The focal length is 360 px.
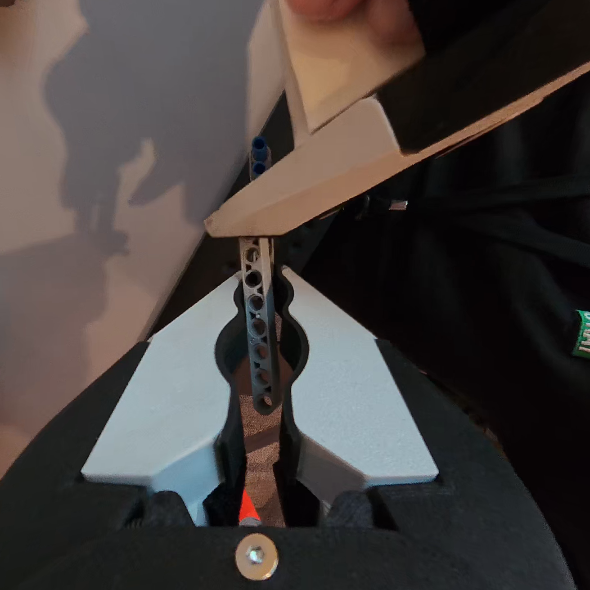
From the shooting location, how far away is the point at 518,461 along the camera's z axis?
0.313m

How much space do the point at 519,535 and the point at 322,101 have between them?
0.309 ft

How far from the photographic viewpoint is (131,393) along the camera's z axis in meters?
0.077

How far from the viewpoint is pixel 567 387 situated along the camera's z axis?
27.1 centimetres

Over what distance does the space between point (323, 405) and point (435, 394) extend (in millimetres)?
25

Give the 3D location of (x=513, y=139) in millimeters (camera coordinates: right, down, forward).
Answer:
(165, -118, 296)

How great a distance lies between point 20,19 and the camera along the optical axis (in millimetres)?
188

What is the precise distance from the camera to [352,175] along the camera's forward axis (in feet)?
0.285

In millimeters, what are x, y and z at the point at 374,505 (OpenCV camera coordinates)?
(13, 36, 61)

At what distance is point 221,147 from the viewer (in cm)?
27.5

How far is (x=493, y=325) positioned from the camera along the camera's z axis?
303mm

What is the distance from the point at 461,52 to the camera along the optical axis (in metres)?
0.070

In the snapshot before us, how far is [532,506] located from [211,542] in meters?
0.052

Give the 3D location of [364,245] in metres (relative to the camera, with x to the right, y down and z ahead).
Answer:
(0.066, -0.047, 0.364)

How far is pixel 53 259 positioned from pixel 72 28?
0.142m

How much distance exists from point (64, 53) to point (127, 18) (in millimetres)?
43

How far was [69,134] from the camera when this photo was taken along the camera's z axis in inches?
8.67
